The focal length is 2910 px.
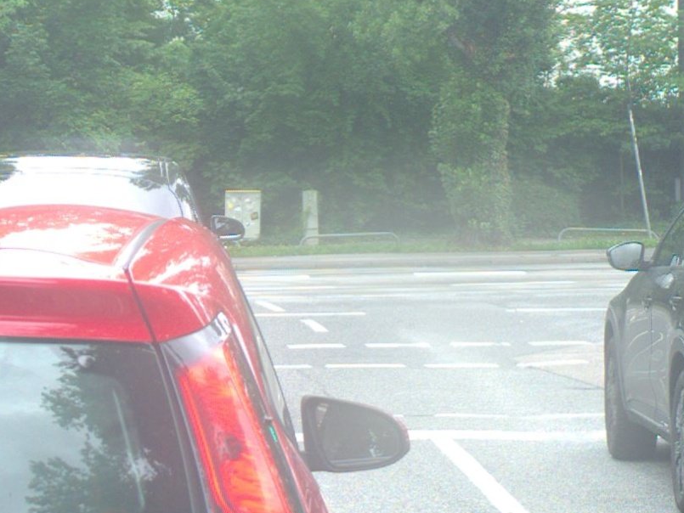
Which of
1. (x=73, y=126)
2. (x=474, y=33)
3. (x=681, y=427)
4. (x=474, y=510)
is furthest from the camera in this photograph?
(x=73, y=126)

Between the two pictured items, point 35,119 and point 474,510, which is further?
point 35,119

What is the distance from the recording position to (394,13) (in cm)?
5204

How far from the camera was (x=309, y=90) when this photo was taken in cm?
5856

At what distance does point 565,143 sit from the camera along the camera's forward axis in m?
59.4

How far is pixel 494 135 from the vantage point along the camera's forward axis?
173ft

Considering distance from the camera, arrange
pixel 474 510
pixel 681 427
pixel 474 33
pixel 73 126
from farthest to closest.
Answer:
pixel 73 126 > pixel 474 33 > pixel 681 427 > pixel 474 510

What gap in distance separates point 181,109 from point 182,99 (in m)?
0.20

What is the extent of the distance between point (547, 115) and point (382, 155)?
3.44 m

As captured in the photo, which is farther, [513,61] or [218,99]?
[218,99]

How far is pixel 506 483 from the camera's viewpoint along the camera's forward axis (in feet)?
47.2

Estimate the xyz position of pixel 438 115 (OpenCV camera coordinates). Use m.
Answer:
(1.94, -2.85, 59.33)

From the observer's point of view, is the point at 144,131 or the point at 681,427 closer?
the point at 681,427

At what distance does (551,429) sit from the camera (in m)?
17.5

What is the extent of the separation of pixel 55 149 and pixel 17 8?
2.99 m

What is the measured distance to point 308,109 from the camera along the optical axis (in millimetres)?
59672

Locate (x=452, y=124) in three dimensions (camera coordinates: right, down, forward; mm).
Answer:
(2229, -2651, 59137)

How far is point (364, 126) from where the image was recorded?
59312mm

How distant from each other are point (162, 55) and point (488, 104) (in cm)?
1148

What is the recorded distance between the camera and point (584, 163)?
61124mm

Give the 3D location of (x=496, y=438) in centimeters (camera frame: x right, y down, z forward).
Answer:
(89, 104, 1683)

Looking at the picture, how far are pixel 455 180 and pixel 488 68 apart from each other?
8813mm

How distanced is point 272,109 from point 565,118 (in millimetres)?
5972
